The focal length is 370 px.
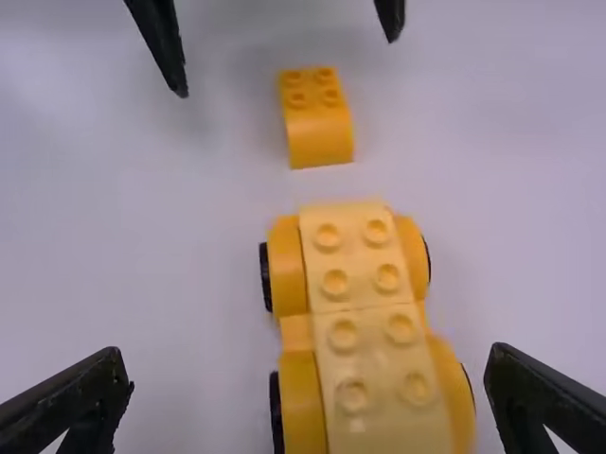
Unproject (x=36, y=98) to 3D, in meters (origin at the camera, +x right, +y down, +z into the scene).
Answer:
(-0.151, -0.075, 0.207)

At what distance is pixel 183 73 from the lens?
157 mm

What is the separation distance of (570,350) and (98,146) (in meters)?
0.23

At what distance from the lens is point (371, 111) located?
0.21 meters

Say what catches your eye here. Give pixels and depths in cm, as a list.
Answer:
- block (317, 117): 17.5 cm
- car (365, 323): 10.8 cm

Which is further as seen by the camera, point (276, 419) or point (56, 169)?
point (56, 169)

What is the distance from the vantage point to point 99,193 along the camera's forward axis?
17.7cm

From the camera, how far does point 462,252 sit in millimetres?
165

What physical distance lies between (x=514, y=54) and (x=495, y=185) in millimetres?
112

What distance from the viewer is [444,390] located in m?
0.10

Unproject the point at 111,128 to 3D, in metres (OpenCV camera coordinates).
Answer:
(-0.103, -0.055, 0.197)

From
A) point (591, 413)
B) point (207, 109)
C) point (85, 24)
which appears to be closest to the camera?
point (591, 413)

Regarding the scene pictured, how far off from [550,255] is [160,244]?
174 millimetres

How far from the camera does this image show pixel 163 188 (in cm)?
17.9

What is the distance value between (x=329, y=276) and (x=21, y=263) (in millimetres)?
137

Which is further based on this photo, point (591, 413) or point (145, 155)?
point (145, 155)

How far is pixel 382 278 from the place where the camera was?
11.5cm

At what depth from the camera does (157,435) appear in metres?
0.13
